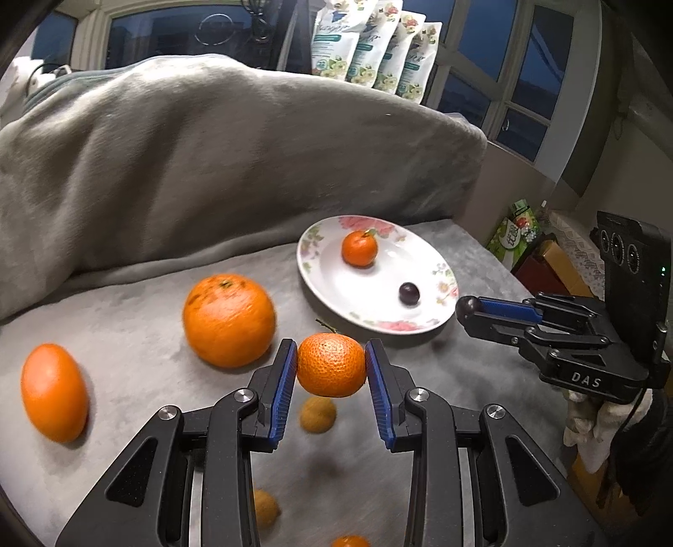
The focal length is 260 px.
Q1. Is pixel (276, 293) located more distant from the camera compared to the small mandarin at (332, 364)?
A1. yes

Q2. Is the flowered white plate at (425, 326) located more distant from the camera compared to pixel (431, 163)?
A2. no

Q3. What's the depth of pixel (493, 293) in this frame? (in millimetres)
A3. Approximately 319 millimetres.

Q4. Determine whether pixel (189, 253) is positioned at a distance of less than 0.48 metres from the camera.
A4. yes

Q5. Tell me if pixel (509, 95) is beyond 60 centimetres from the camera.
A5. yes

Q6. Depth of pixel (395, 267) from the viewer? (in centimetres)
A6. 30.6 centimetres or so.

